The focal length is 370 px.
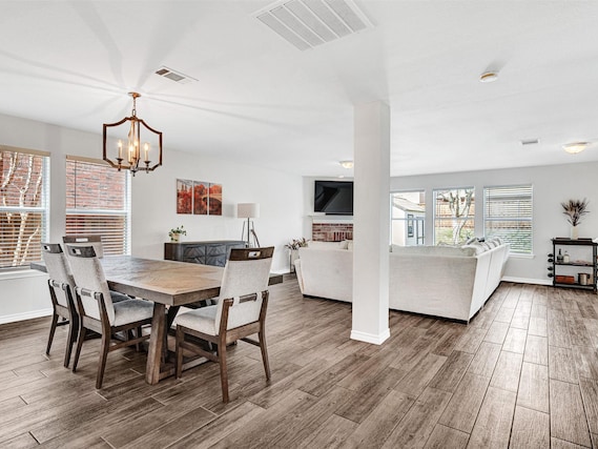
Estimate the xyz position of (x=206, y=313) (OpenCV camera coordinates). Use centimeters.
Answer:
(-67, 65, 269)

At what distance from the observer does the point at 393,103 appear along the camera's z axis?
12.5 ft

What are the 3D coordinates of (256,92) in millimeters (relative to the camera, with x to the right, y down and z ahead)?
(-394, -1234, 3468)

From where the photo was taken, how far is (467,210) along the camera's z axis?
8249mm

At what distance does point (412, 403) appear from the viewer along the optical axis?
2515 millimetres

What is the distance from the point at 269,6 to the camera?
2.15 m

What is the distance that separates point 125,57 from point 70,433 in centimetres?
251

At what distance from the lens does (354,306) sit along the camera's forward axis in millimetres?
3798

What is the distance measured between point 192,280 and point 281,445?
4.19ft

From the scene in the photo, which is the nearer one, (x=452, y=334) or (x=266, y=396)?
(x=266, y=396)

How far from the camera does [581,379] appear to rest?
2.93 meters

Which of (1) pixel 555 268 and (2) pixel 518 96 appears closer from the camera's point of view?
(2) pixel 518 96

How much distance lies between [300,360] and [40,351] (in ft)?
7.66

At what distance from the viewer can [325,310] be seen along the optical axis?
4.90 meters

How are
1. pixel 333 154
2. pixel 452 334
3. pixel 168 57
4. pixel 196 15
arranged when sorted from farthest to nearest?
pixel 333 154, pixel 452 334, pixel 168 57, pixel 196 15

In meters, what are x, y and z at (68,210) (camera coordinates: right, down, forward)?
(-2.98, -0.18, 4.72)

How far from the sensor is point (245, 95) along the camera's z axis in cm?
354

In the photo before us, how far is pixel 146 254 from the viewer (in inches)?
219

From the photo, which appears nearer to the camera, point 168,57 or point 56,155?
point 168,57

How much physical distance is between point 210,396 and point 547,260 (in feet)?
23.6

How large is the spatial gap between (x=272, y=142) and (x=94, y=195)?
260 centimetres

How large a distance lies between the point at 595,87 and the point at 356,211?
7.61 ft

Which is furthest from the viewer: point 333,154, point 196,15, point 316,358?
point 333,154
